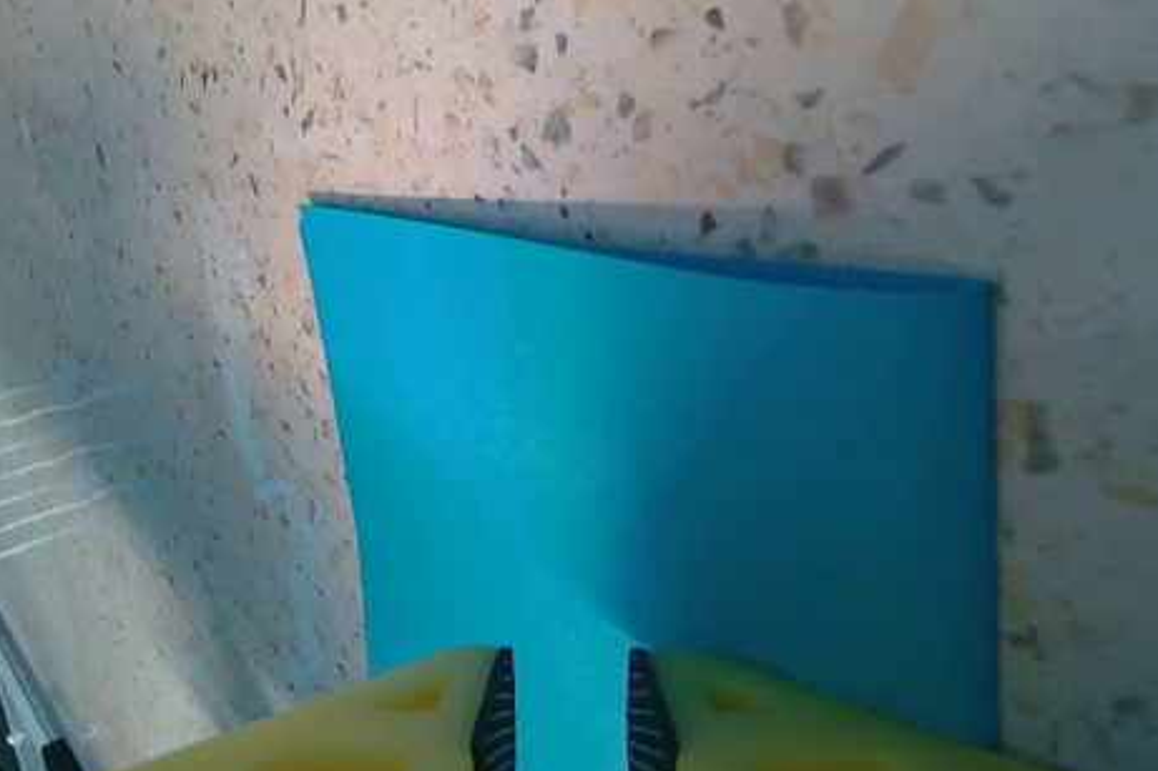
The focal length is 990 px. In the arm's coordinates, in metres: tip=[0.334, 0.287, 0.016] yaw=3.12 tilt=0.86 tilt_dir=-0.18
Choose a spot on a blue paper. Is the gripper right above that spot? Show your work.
Blue paper: at (614, 450)
Spot straight below the gripper: (632, 658)
Error right in the picture ≈ -0.001 m
Error up in the picture ≈ 0.022 m
Picture right, in the arm's axes = (cos(yaw), sin(yaw)) = (cos(3.12), sin(3.12)) = (-1.000, 0.022)
Picture up, in the arm's axes = (-sin(yaw), cos(yaw)) = (-0.022, -1.000)
Move = error right × picture right + error up × picture up = -0.001 × (-1.000, 0.022) + 0.022 × (-0.022, -1.000) = (0.001, -0.022) m
Goal = tip + move = (0.334, 0.287) + (0.001, -0.022) = (0.335, 0.265) m
Length of the move = √(0.001² + (-0.022)²) = 0.022 m
Lined up (within 0.02 m)? 0.022 ≥ 0.02, so no
